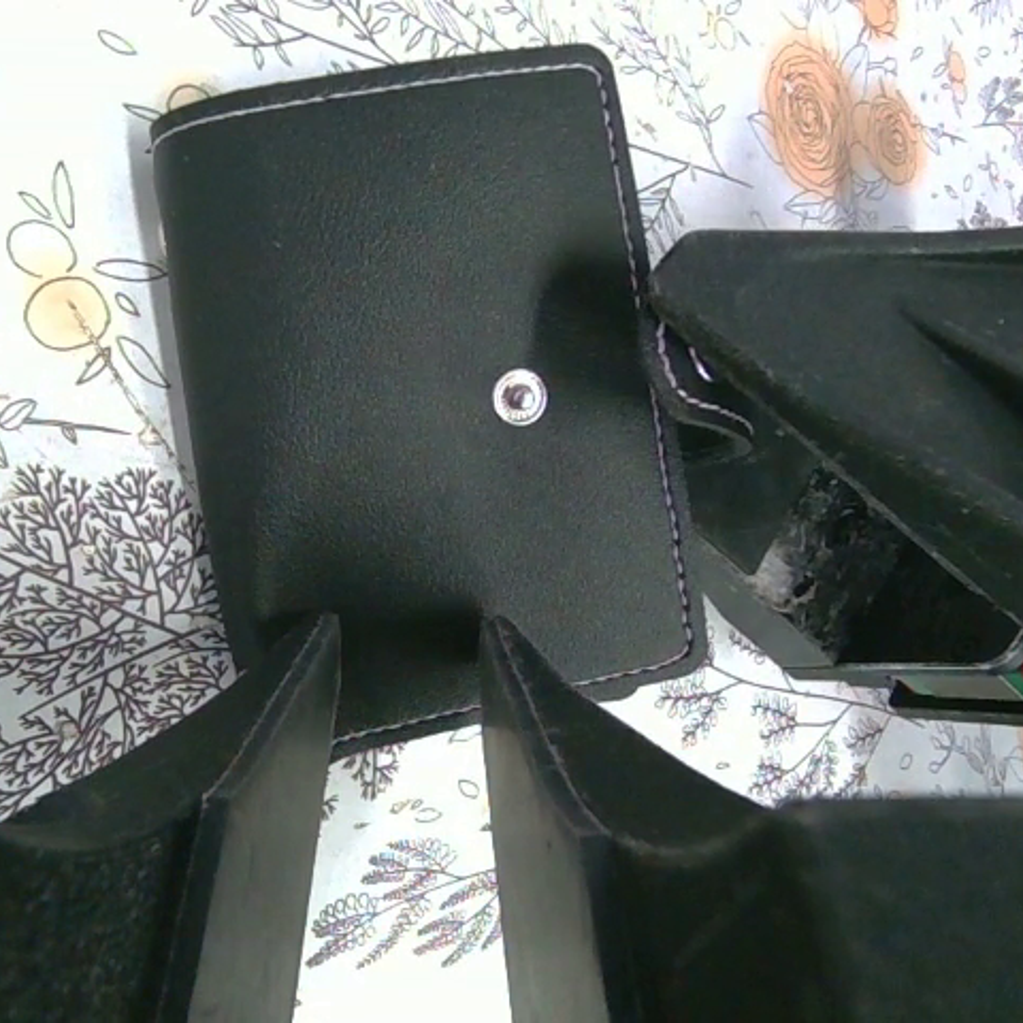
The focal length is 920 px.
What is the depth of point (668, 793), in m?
0.08
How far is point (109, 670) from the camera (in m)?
0.14
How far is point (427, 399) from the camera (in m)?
0.15
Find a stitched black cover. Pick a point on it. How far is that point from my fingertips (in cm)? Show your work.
Where the fingertips would meet: pixel (406, 637), depth ≈ 14.9 cm
Stitched black cover: pixel (399, 203), depth ≈ 14.2 cm
Ahead = object depth - fingertip depth = 14.2 - 14.9 = -0.7 cm
Right of the fingertips ≈ -0.1 cm
Down from the fingertips ≈ -6.8 cm
Distance = √(ahead² + right² + down²) = √((-0.7)² + (-0.1)² + (-6.8)²) = 6.8 cm
